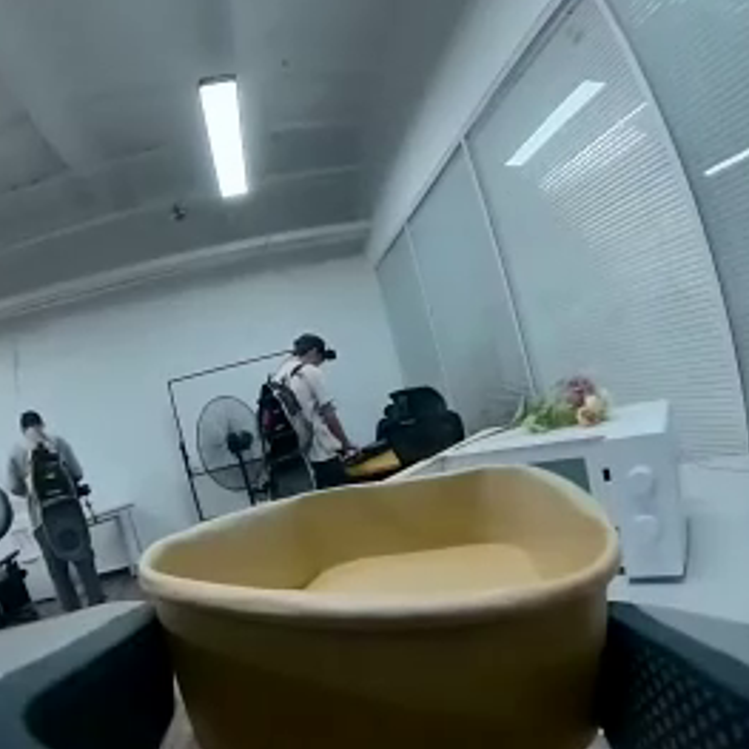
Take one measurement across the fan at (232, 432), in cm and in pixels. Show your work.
Physical size ≈ 85.1 cm
Endpoints: (232, 397), (232, 488)
Size in the image = 488 - 397 = 91 px
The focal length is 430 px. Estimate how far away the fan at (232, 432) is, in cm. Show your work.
Depth = focal length * physical size / size in the image = 430 * 85.1 / 91 = 402.1 cm
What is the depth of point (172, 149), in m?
3.416
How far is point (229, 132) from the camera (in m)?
2.317
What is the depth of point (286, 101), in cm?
316.4
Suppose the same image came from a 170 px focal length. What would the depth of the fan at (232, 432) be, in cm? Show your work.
Depth = focal length * physical size / size in the image = 170 * 85.1 / 91 = 159.0 cm
